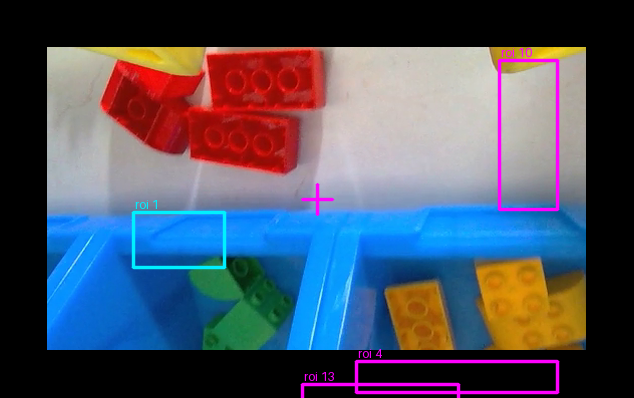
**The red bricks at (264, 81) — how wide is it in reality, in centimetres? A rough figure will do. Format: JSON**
{"answer_cm": 3}

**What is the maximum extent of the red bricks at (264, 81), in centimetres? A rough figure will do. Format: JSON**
{"answer_cm": 7}

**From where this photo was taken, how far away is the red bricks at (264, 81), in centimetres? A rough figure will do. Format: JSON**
{"answer_cm": 22}

